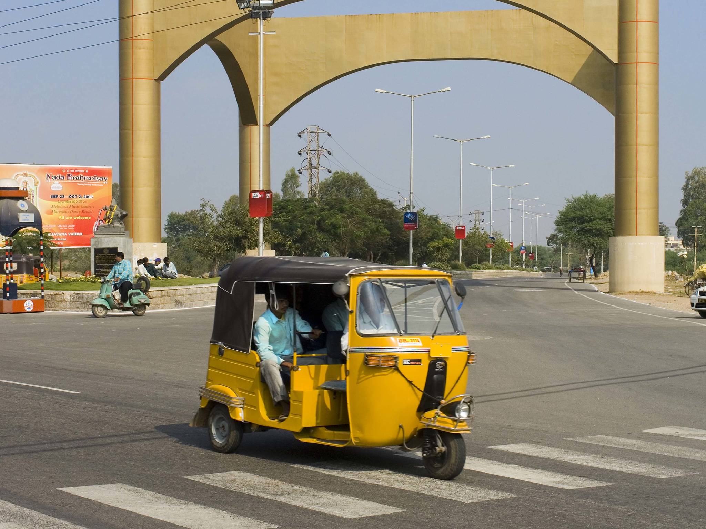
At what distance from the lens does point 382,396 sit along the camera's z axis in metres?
7.36

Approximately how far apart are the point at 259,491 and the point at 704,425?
597cm

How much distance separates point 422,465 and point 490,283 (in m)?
46.9

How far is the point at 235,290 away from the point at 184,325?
15.8 m

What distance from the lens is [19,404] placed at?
1109 centimetres

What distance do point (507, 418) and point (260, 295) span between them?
368cm

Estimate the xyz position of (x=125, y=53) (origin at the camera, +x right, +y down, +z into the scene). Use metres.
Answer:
(-10.87, -10.10, 42.12)

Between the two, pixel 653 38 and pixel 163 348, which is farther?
pixel 653 38

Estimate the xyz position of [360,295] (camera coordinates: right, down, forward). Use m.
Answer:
(0.06, 0.26, 7.51)

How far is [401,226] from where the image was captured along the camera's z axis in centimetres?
7869

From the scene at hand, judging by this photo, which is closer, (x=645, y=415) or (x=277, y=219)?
(x=645, y=415)

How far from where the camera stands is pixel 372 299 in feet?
24.7

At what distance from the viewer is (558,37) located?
49.8 metres

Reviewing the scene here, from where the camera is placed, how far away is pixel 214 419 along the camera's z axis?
8.66m

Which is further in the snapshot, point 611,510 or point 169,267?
point 169,267

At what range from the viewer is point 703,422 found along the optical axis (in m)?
10.6

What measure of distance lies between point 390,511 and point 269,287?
9.39ft

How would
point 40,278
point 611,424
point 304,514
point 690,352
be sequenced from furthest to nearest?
point 40,278, point 690,352, point 611,424, point 304,514

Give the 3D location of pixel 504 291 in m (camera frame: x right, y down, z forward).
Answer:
(7.83, 1.38, 45.41)

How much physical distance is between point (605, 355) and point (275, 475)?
37.3ft

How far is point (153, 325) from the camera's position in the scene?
24.1 m

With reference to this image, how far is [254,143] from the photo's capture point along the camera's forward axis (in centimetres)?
5288

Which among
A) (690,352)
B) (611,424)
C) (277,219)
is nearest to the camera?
(611,424)
